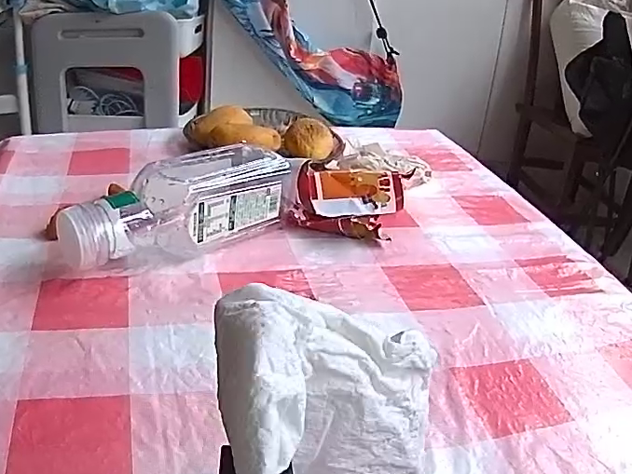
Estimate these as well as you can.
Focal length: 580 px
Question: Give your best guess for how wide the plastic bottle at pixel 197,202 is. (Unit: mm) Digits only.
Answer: 64

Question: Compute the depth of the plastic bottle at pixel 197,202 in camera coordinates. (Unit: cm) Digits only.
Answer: 34.1

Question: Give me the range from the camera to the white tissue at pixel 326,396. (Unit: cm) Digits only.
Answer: 12.4

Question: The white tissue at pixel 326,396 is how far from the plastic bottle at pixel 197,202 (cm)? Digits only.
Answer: 23.7

